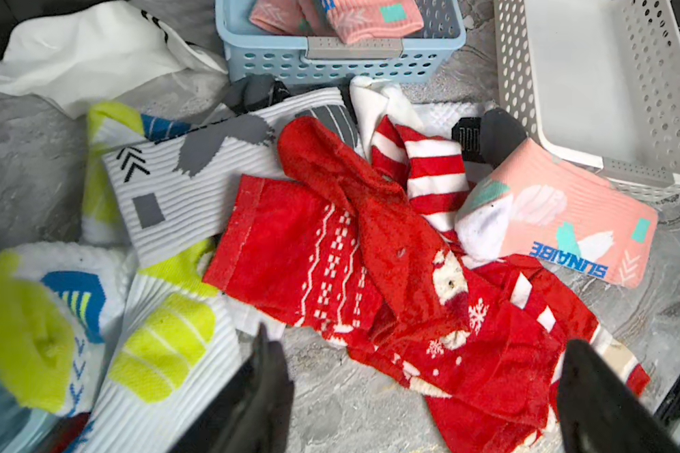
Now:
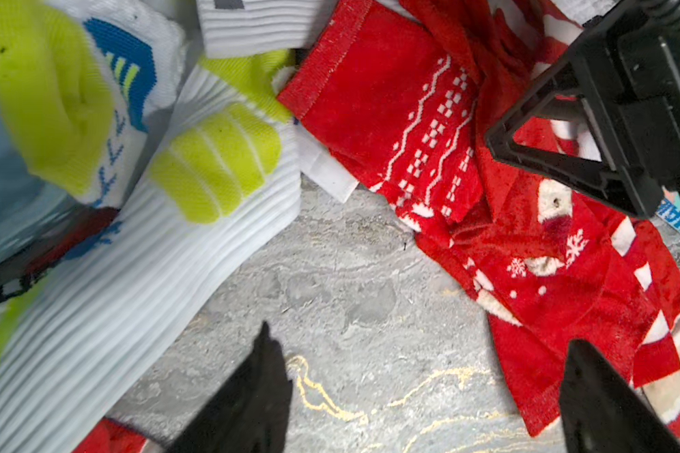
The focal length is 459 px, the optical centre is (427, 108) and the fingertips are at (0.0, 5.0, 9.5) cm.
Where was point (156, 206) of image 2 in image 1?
[119, 399]
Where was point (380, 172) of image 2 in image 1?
[297, 310]
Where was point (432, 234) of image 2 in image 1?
[357, 344]
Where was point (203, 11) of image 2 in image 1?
[133, 233]
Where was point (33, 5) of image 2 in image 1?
[7, 285]
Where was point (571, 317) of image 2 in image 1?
[486, 375]
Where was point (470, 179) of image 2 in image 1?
[368, 292]
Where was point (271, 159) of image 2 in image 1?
[208, 329]
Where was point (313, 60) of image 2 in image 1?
[225, 242]
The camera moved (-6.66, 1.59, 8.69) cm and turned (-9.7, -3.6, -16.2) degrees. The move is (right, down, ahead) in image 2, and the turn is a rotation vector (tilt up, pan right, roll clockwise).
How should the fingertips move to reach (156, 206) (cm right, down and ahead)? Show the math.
In image 1: (119, 399)
Lens distortion: small, but non-square pixels can throw off triangulation
Depth ≈ 19.0 cm
Right of the camera ≈ -11.2 cm
Down from the camera ≈ 3.8 cm
Offset = (right, down, depth) − fingertips = (-11.2, 3.8, 19.0) − (0.0, 5.0, 9.5) = (-11.2, -1.2, 9.5) cm
Is that point where the fingertips would close? no
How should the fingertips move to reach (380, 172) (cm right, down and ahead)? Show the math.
In image 1: (297, 310)
Lens distortion: small
Corrected for the turn = (297, 310) rotated by (9.7, 3.6, 16.2) degrees = (296, 185)
Parallax in x = 296 − 380 = -84 px
Pixels from centre = 296 − 427 = -131 px
Depth = (focal length × move right − pixels from centre × move ahead) / parallax = (459 × (-6.66) − (-131) × 8.69) / (-84) = (-3056.94 − (-1138.39)) / (-84) = -1918.55 / (-84) = 22.8 cm
Right of the camera ≈ -2.3 cm
Down from the camera ≈ 3.0 cm
Offset = (right, down, depth) − fingertips = (-2.3, 3.0, 22.8) − (0.0, 5.0, 9.5) = (-2.3, -2.0, 13.3) cm
Is that point where the fingertips would close? no
